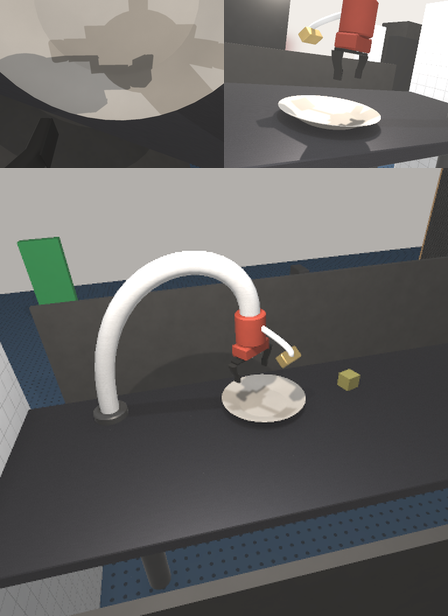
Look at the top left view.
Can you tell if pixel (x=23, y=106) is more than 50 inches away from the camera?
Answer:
no
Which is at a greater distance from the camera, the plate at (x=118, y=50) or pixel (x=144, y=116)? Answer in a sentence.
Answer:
Of the plate at (x=118, y=50) and pixel (x=144, y=116), the one sitting further away is pixel (x=144, y=116).
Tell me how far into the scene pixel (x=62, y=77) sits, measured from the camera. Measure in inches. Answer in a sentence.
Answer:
The z-distance from the camera to pixel (x=62, y=77) is 8.2 inches.
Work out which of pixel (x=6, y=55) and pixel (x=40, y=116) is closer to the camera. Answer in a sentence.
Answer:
Of pixel (x=6, y=55) and pixel (x=40, y=116), the camera is closer to pixel (x=6, y=55).
